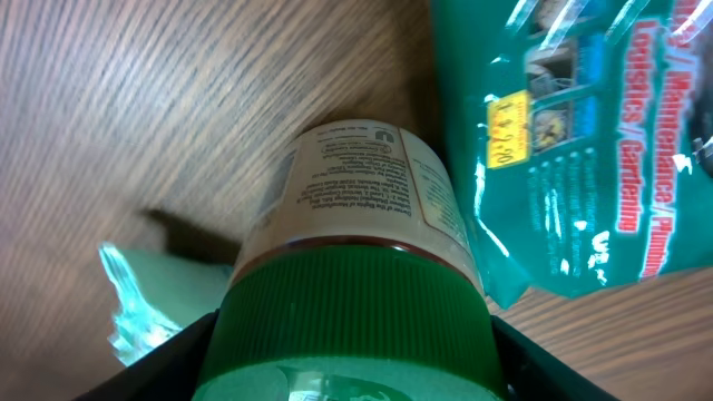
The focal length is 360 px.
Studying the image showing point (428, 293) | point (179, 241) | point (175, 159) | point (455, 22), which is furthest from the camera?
point (179, 241)

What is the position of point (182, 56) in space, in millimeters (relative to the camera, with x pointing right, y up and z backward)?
(-54, 45, -113)

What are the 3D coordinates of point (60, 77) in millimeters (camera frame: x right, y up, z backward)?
(-97, 41, -119)

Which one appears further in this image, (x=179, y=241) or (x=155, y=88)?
(x=179, y=241)

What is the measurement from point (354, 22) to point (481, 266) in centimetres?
10.6

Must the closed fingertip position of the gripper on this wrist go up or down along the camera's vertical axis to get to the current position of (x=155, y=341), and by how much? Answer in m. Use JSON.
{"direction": "down", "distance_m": 0.024}

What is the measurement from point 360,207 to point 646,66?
8.5 cm

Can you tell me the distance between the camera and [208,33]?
109mm

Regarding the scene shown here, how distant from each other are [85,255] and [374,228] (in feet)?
0.546

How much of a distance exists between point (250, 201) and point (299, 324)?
9.3 centimetres

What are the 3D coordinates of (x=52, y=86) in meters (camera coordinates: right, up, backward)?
(-0.102, 0.038, -0.121)

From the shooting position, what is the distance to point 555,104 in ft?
0.334

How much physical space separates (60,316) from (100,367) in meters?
0.058

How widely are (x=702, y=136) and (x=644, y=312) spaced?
117mm

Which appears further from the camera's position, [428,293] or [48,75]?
[48,75]

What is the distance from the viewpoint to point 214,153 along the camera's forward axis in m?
0.135

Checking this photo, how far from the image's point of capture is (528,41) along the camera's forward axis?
0.093 m

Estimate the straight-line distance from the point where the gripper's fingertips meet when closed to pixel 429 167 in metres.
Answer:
0.052

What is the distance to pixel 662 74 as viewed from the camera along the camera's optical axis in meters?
0.096

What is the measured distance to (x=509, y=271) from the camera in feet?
0.473

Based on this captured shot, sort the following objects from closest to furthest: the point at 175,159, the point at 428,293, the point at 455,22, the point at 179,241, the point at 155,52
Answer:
the point at 428,293 → the point at 455,22 → the point at 155,52 → the point at 175,159 → the point at 179,241

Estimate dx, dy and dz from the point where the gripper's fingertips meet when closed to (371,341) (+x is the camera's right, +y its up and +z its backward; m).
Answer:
(0.003, 0.011, 0.034)

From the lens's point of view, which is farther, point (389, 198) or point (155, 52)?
point (155, 52)

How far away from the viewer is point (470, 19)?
0.295 feet

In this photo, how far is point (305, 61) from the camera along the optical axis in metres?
0.113

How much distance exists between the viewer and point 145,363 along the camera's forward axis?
2.58 inches

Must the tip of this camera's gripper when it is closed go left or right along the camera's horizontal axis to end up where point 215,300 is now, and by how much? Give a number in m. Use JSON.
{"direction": "left", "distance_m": 0.059}
